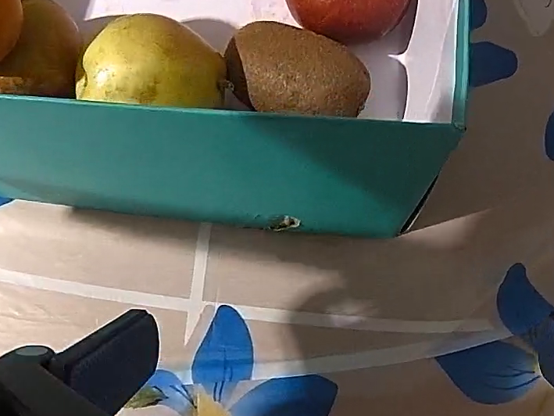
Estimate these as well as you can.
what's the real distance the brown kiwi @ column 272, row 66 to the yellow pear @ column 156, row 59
53 millimeters
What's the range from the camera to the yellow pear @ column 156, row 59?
225 millimeters
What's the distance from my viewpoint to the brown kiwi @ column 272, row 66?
253 millimeters
